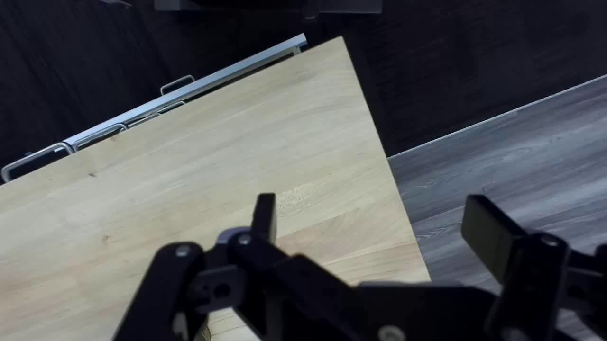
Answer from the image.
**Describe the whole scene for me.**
A black gripper reaches in from the bottom of the view, above a light wooden surface with a bare top. Metal handles stick out along one edge of the surface. The floor around it is very dark in one part and grey wood-look in another.

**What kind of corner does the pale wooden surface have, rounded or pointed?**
A pointed, square-cut corner

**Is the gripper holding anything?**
No, nothing is between its fingers

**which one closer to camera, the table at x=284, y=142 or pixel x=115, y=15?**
table at x=284, y=142

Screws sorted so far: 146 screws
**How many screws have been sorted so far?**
146 screws

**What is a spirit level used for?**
It is used to check whether a surface is perfectly horizontal or vertical.

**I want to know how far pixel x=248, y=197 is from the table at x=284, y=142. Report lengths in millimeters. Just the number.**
65

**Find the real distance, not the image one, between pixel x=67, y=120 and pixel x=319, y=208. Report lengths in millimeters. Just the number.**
1324

